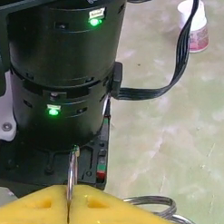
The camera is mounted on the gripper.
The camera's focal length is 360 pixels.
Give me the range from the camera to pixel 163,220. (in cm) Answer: 7.7
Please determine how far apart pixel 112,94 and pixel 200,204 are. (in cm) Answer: 12.4
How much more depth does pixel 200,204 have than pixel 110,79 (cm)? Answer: 9.2
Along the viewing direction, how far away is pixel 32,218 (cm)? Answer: 7.4
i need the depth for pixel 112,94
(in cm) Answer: 20.4
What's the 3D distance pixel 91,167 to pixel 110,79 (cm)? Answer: 5.4
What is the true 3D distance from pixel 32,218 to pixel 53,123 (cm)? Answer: 11.3
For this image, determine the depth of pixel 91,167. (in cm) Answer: 20.7
